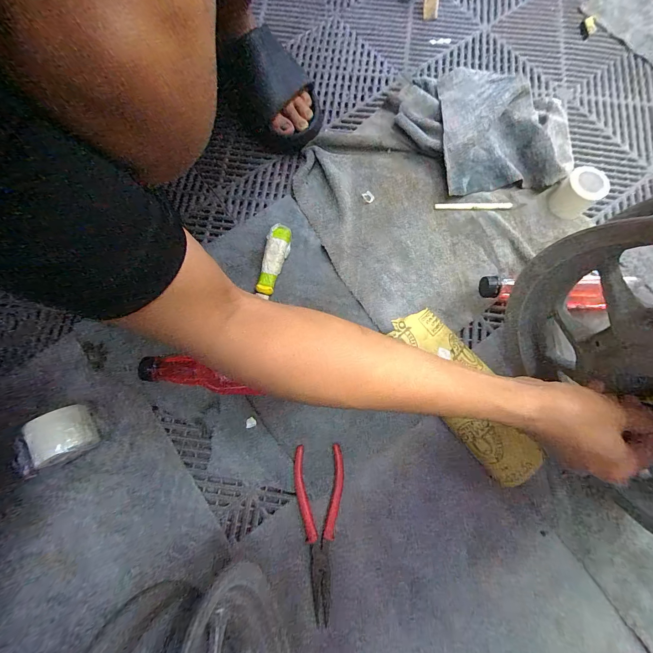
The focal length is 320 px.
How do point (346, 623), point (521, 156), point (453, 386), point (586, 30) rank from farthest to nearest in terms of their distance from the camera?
point (586, 30) > point (521, 156) > point (346, 623) > point (453, 386)

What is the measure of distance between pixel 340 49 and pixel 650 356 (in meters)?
0.672

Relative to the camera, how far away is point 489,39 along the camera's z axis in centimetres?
58.2

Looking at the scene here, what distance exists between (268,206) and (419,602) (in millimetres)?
574

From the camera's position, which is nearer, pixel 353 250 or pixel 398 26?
pixel 353 250

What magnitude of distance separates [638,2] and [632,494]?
857 mm

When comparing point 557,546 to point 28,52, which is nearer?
point 28,52

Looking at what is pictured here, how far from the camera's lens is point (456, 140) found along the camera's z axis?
0.470 meters

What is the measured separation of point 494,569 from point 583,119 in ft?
2.332

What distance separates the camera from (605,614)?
37.1 cm

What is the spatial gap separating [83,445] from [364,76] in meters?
0.719

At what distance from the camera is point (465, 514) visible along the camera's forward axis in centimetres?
39.7

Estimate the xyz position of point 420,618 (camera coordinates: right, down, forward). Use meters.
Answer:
(0.110, 0.342, 0.370)

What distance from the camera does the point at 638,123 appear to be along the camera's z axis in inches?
21.07

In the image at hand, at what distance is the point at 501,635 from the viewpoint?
369mm

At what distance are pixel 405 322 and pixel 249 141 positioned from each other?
0.407 meters

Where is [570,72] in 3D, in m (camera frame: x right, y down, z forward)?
(0.432, -0.449, 0.558)

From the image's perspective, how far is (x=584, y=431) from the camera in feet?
0.785

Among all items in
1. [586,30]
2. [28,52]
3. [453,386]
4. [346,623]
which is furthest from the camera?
[586,30]

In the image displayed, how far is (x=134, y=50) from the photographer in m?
0.131

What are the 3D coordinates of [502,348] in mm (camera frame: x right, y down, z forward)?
(247, 31, 443)

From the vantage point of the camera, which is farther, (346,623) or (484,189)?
(484,189)

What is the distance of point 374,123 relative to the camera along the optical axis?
1.762 ft
